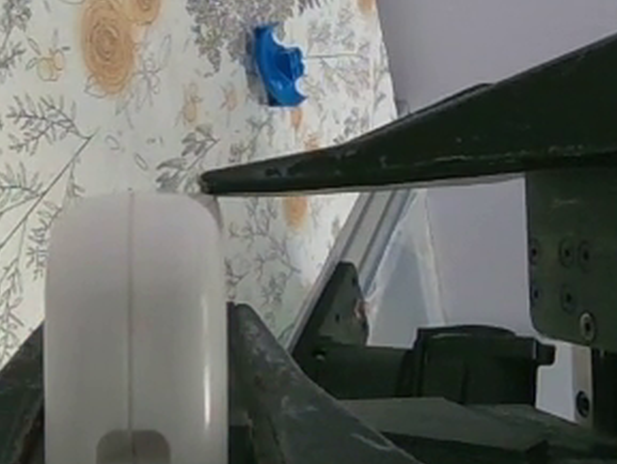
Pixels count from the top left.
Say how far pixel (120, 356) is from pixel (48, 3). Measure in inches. 12.1 in
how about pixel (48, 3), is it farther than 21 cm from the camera Yep
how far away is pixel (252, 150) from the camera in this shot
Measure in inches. 21.0 in
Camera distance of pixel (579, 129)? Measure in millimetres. 162 mm
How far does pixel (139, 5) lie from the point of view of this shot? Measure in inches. 16.5 in
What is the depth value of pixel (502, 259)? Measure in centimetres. 89.5 cm
